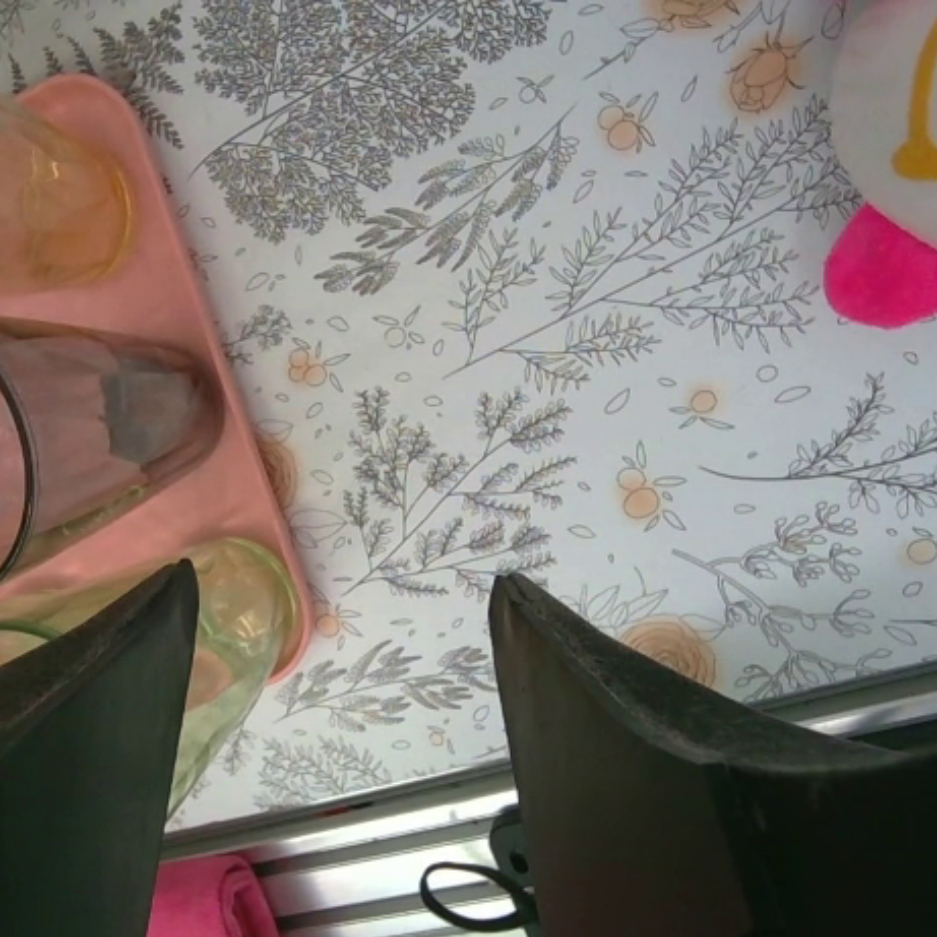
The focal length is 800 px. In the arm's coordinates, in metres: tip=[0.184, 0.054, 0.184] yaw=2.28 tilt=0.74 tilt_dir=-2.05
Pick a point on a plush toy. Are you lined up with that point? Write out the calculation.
Plush toy: pixel (913, 120)
Where the gripper would land if lowered straight down: (493, 452)
Gap right in the picture ≈ 0.113 m
Gap up in the picture ≈ 0.101 m
Picture right, in the arm's axes = (cos(yaw), sin(yaw)) = (cos(2.28), sin(2.28)) = (-0.651, 0.759)
Picture up, in the arm's axes = (-sin(yaw), cos(yaw)) = (-0.759, -0.651)
Move = gap right × picture right + gap up × picture up = 0.113 × (-0.651, 0.759) + 0.101 × (-0.759, -0.651) = (-0.150, 0.020) m
Goal = tip + move = (0.184, 0.054) + (-0.150, 0.020) = (0.034, 0.074) m
Distance to move = √((-0.150)² + 0.020²) = 0.151 m
Lined up (within 0.02 m)? 0.151 ≥ 0.02, so no
